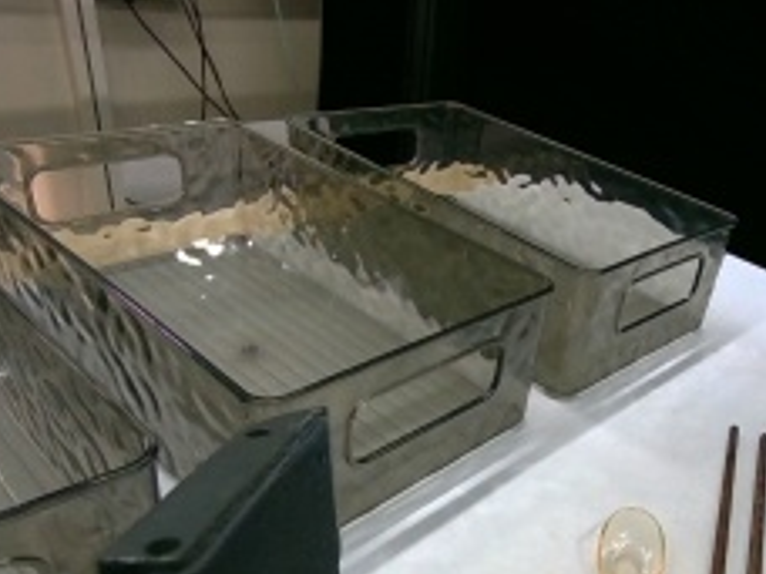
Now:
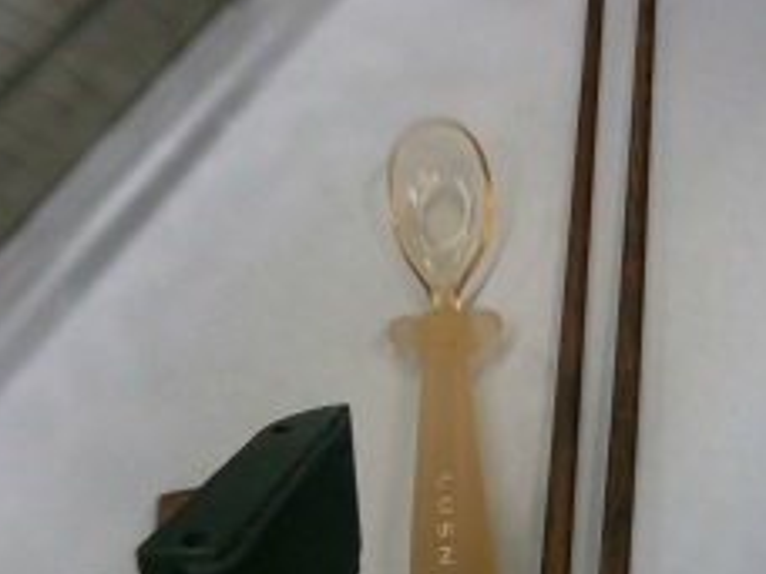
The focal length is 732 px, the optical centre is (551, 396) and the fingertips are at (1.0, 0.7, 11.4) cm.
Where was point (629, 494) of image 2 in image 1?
out of view
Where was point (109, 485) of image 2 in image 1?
out of view
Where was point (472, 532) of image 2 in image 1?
out of view
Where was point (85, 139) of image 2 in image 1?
[415, 475]
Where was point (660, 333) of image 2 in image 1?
out of view
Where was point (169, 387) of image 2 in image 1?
out of view
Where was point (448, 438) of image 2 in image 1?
out of view
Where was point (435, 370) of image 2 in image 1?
out of view
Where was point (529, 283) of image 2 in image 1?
out of view
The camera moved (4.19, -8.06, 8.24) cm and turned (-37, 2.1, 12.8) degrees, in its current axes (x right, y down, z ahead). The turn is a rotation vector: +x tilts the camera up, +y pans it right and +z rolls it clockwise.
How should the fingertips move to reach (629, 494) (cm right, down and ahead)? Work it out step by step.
Match in image 1: out of view, so can't triangulate
Depth by eye ≈ 17.3 cm
Right of the camera = (x - centre x) × depth / focal length = (629 - 551) × 17.3 / 732 = 1.8 cm
Down from the camera = (y - centre y) × depth / focal length = (494 - 396) × 17.3 / 732 = 2.3 cm
From the fingertips = (right, down, depth) - fingertips = (1.8, 2.3, 17.3) - (1.0, 0.7, 11.4) = (0.8, 1.6, 5.9) cm
Between the fingers? no
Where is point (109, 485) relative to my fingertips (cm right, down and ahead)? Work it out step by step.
Match in image 1: out of view, so can't triangulate
Depth by eye ≈ 16.8 cm
Right of the camera = (x - centre x) × depth / focal length = (109 - 551) × 16.8 / 732 = -10.1 cm
Down from the camera = (y - centre y) × depth / focal length = (485 - 396) × 16.8 / 732 = 2.0 cm
From the fingertips = (right, down, depth) - fingertips = (-10.1, 2.0, 16.8) - (1.0, 0.7, 11.4) = (-11.1, 1.3, 5.4) cm
Between the fingers? no
